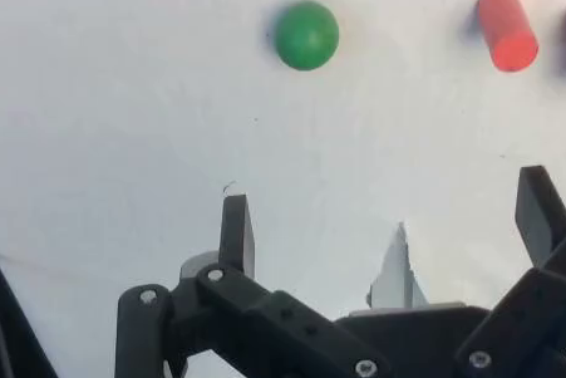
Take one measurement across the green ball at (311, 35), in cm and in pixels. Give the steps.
Real size: about 4.0 cm
Edge pixels: (276, 35), (338, 35)
Size in the image = 338 - 276 = 62 px
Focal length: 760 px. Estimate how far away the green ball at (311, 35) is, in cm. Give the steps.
Depth = focal length * real size / size in the image = 760 * 4.0 / 62 = 49.0 cm
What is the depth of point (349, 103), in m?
0.578
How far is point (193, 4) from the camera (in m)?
0.521
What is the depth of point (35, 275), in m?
0.724
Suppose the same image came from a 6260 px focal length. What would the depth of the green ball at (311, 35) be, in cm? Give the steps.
Depth = focal length * real size / size in the image = 6260 * 4.0 / 62 = 403.9 cm
